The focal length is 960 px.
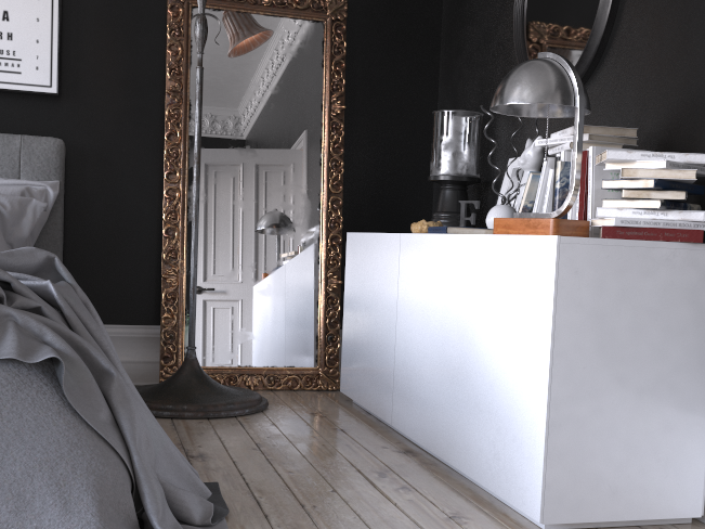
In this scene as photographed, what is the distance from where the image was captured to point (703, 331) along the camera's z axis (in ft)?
9.39

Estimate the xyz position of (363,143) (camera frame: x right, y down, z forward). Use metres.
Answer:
(0.06, -0.69, 5.60)

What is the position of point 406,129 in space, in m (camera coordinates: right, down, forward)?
(0.32, -0.79, 5.66)

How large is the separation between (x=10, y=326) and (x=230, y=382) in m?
2.68

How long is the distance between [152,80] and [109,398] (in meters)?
2.96

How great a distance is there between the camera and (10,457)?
238cm

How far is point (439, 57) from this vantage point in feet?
18.7

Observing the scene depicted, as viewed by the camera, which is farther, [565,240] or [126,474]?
[565,240]

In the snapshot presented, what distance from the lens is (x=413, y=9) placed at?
5.64 metres

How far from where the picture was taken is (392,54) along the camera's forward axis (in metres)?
5.62

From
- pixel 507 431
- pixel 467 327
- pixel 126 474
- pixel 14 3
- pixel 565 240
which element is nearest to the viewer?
pixel 126 474

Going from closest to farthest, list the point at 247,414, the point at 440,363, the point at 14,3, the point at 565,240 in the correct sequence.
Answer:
the point at 565,240 < the point at 440,363 < the point at 247,414 < the point at 14,3

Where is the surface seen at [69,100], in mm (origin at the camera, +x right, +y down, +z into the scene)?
(-1484, -859, 5181)

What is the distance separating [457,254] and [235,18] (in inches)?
98.0

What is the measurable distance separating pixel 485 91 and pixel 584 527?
272 cm

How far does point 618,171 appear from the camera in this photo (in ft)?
9.90

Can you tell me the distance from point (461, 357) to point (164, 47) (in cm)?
280

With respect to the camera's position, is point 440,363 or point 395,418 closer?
point 440,363

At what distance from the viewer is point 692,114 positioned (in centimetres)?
323

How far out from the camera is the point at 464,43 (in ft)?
17.5

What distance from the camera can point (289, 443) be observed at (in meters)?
3.92

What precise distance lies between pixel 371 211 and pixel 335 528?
10.00 ft

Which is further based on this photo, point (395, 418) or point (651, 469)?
point (395, 418)
